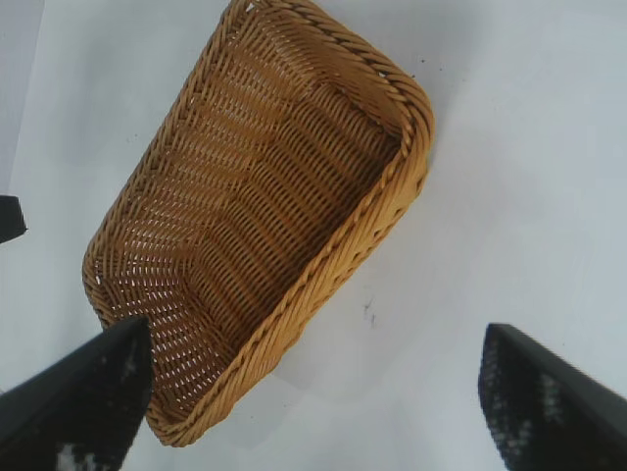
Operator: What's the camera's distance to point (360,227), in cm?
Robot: 27.9
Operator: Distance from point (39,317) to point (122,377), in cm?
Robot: 55.1
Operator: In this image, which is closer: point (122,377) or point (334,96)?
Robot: point (122,377)
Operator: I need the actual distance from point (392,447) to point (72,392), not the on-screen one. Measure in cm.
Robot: 27.8
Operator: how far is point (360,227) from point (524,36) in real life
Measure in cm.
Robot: 16.1
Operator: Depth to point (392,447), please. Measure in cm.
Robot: 32.3
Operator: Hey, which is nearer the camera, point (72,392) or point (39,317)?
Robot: point (72,392)
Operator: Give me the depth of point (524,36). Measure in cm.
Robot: 31.4
